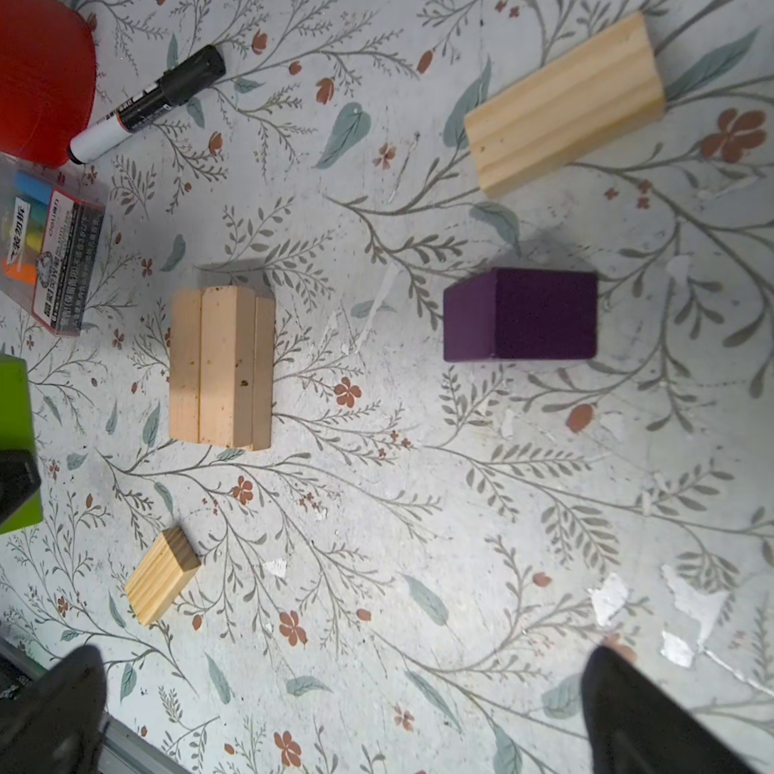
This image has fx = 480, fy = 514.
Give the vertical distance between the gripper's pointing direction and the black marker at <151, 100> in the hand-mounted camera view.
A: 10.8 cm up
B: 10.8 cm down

A

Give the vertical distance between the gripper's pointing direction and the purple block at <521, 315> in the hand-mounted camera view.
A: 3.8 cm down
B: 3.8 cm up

B

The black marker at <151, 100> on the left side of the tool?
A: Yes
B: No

A

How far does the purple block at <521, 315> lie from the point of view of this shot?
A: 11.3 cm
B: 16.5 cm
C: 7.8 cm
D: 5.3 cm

B

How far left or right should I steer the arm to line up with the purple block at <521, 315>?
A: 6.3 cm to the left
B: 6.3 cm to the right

B

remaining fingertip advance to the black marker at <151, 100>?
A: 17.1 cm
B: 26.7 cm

B

